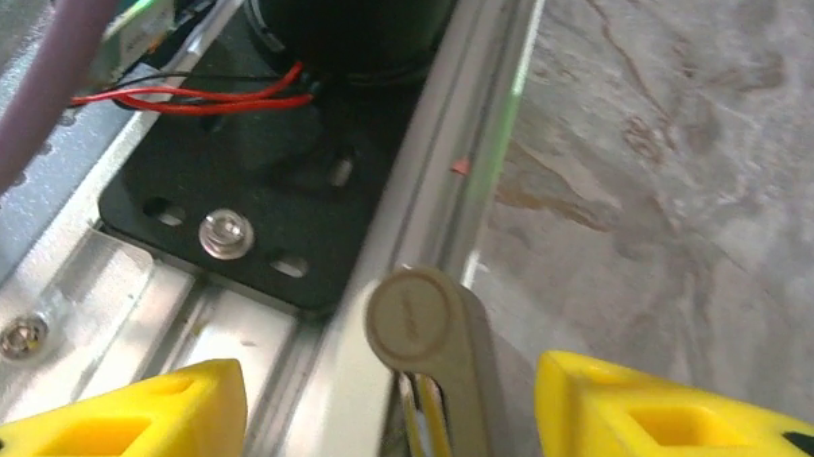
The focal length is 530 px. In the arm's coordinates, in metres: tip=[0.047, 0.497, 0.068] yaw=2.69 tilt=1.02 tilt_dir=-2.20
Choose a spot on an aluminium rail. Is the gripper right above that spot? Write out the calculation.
Aluminium rail: at (511, 113)
Spot straight below the gripper: (346, 414)
Error right in the picture ≈ 0.061 m
Error up in the picture ≈ 0.106 m
Picture right, in the arm's axes = (cos(yaw), sin(yaw)) = (cos(2.69), sin(2.69)) = (-0.900, 0.436)
Picture up, in the arm's axes = (-sin(yaw), cos(yaw)) = (-0.436, -0.900)
Move = error right · picture right + error up · picture up = 0.061 · (-0.900, 0.436) + 0.106 · (-0.436, -0.900) = (-0.101, -0.069) m
Goal = tip + move = (0.047, 0.497) + (-0.101, -0.069) = (-0.054, 0.428) m
Distance to move = √((-0.101)² + (-0.069)²) = 0.122 m
Lined up (within 0.02 m)? 0.122 ≥ 0.02, so no
